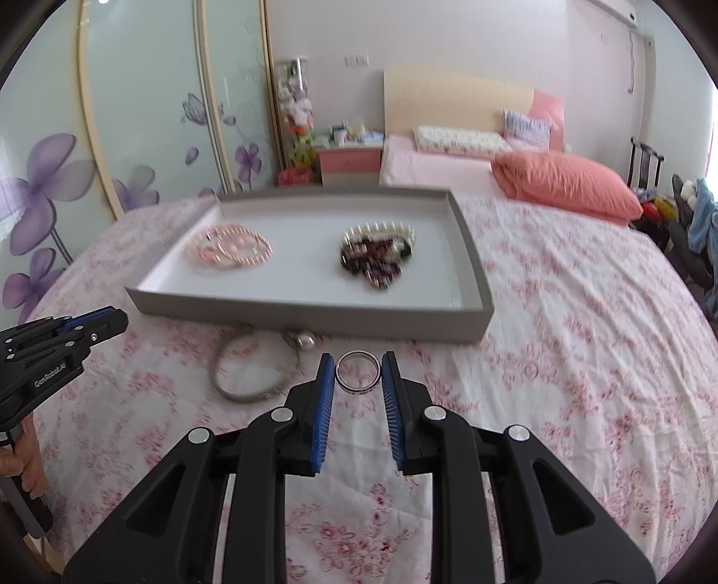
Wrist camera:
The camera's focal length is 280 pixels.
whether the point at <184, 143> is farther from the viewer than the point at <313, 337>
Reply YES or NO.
YES
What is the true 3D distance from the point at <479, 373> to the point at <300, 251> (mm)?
204 millimetres
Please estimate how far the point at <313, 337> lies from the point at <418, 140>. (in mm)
1758 millimetres
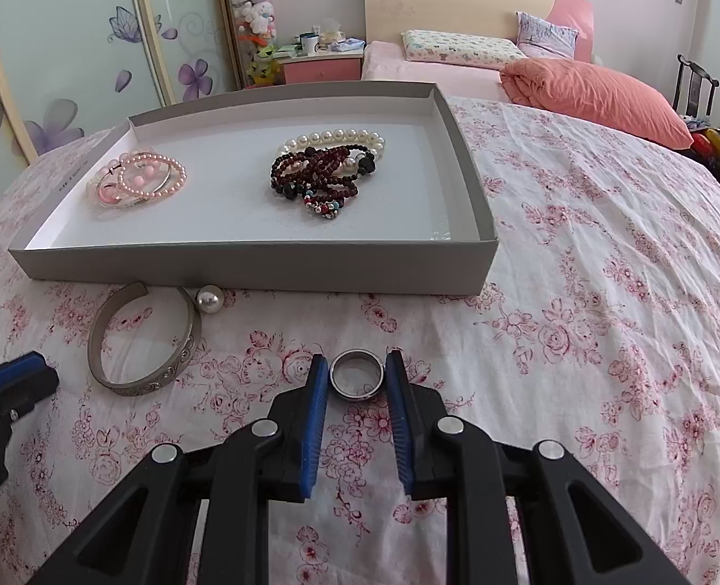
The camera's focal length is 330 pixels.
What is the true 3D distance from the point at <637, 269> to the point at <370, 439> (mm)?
188 millimetres
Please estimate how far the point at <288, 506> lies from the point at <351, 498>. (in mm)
23 millimetres
